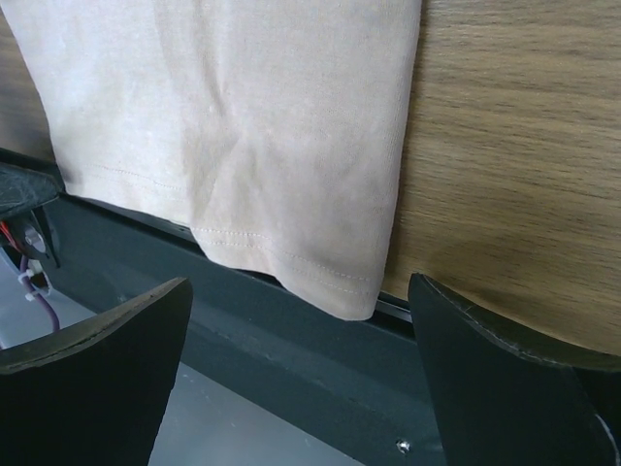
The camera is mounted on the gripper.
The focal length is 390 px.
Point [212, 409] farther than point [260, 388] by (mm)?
60 millimetres
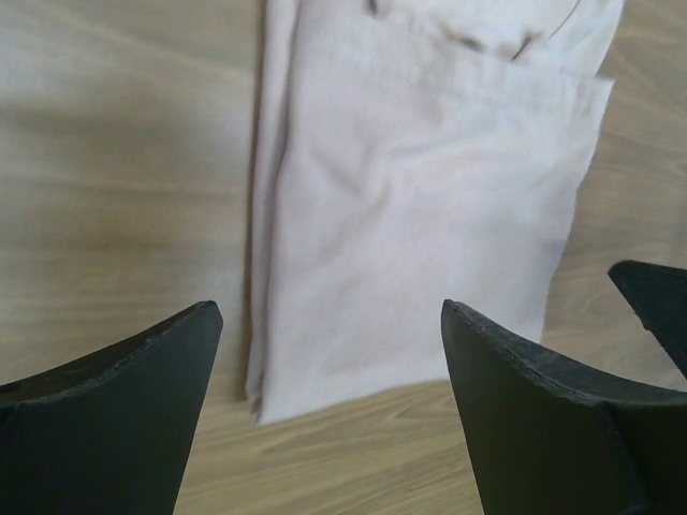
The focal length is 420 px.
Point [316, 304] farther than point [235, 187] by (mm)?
39 millimetres
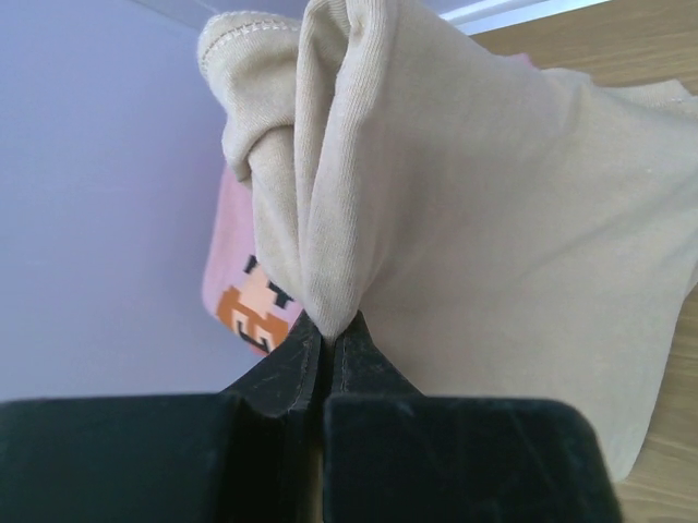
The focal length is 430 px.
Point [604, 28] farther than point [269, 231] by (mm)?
129 millimetres
